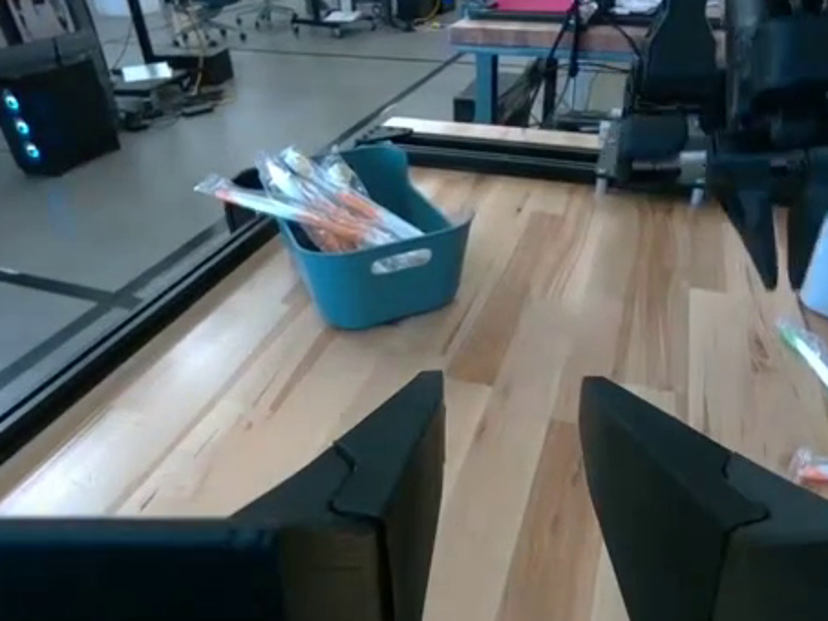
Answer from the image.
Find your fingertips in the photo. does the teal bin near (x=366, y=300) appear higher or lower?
Higher.
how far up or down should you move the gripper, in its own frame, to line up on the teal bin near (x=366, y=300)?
Down: 9.6 cm.
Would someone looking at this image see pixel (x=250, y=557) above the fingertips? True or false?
False.
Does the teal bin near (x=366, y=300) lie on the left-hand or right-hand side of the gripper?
Left.
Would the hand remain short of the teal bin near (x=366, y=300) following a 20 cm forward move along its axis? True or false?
True.
